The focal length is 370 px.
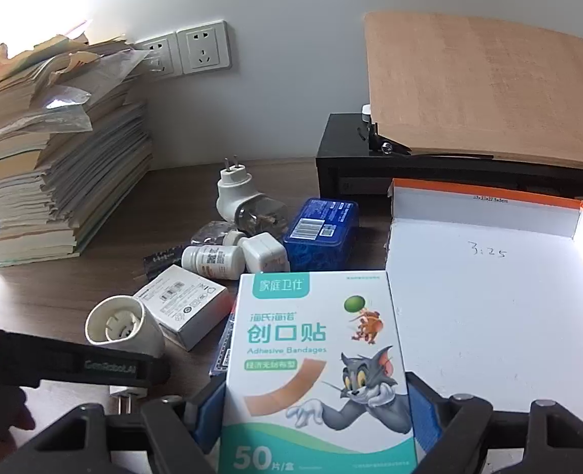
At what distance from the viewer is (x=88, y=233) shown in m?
0.49

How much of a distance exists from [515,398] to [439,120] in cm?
30.7

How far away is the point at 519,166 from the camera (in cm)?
35.9

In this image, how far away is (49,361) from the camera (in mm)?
144

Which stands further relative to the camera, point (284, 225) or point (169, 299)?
point (284, 225)

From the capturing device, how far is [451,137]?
0.37 m

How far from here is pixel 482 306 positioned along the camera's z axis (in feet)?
0.95

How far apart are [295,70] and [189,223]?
29.6cm

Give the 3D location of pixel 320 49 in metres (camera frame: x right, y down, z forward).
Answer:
(0.041, -0.296, 0.544)

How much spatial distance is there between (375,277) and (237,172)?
0.30 meters

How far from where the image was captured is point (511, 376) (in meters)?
0.23

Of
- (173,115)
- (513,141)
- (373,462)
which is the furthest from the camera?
(173,115)

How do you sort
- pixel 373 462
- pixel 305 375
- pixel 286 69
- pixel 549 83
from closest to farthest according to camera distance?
pixel 373 462 < pixel 305 375 < pixel 549 83 < pixel 286 69

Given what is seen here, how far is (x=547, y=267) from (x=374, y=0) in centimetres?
44.4

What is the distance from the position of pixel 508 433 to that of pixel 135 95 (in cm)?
72.0

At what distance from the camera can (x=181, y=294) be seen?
1.046 ft

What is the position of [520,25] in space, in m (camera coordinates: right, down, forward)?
(0.342, -0.346, 0.442)

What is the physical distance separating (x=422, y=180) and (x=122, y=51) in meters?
0.50

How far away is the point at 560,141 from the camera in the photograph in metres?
0.35

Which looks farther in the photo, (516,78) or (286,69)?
(286,69)

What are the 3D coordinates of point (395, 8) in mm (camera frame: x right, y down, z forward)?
(149, -354, 486)

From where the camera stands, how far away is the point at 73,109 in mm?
340

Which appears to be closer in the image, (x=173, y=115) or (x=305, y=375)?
(x=305, y=375)
